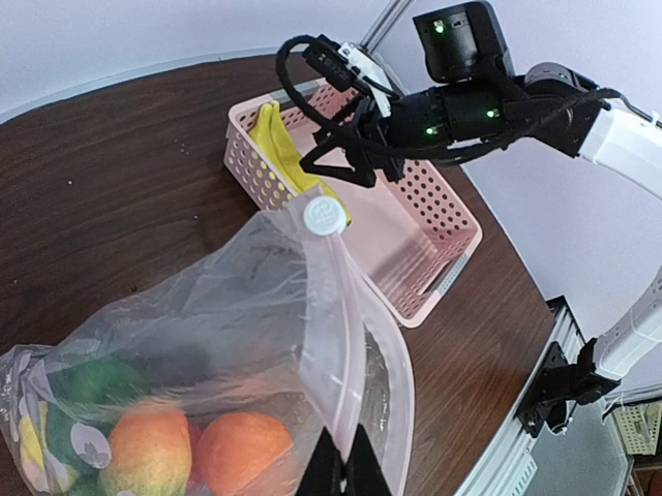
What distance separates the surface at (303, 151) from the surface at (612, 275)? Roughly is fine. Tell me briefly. approx 62 cm
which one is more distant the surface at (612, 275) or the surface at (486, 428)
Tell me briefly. Looks like the surface at (612, 275).
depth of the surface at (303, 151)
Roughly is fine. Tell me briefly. Around 46 cm.
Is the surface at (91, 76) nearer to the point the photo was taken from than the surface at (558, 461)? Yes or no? Yes.
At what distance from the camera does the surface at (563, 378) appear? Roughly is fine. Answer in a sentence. The camera is 47 cm from the surface at (563, 378).
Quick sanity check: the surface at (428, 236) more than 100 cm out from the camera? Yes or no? No.
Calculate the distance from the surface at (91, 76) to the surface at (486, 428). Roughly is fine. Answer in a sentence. My estimate is 74 cm.
